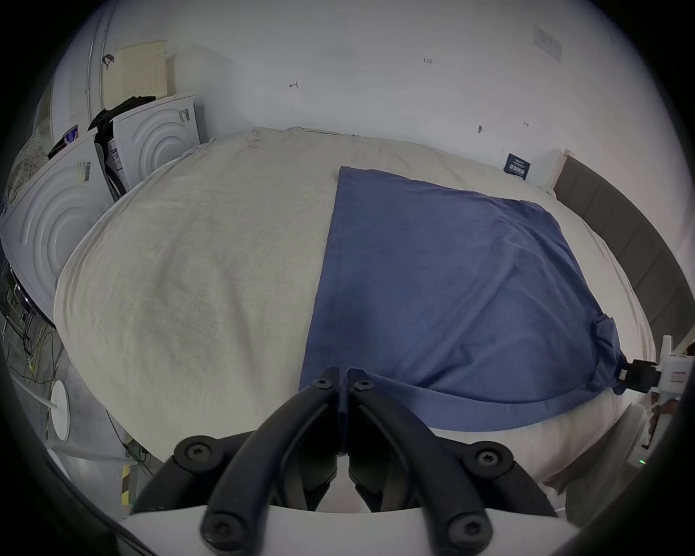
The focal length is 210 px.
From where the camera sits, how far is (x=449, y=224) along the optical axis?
306 mm

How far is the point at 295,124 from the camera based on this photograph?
0.881m

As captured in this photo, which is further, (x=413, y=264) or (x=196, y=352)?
(x=413, y=264)

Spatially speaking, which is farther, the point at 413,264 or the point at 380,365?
the point at 413,264

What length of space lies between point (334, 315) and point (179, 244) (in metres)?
0.260

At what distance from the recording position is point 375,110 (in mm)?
788

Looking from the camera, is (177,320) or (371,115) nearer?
(177,320)

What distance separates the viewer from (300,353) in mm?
168

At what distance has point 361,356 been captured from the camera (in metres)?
0.167

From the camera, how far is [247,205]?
0.308 metres

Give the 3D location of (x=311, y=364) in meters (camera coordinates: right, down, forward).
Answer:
(-0.030, 0.070, 0.159)

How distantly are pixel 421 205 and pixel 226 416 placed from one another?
0.393 m

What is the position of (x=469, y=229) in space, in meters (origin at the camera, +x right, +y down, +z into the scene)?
(0.207, -0.085, 0.305)

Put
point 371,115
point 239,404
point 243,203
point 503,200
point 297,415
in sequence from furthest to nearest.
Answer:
1. point 371,115
2. point 503,200
3. point 243,203
4. point 239,404
5. point 297,415

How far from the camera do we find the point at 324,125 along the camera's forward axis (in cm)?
87.7

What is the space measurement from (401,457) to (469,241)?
1.031ft

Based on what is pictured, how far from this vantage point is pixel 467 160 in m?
0.754

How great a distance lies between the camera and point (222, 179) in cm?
38.2

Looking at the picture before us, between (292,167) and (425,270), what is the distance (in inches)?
15.25

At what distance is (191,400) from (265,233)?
0.220 meters

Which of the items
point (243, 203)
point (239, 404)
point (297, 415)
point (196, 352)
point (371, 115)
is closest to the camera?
point (297, 415)

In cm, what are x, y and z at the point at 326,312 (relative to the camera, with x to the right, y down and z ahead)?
(-2.1, 3.2, 19.4)

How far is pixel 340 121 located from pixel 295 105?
0.854 feet
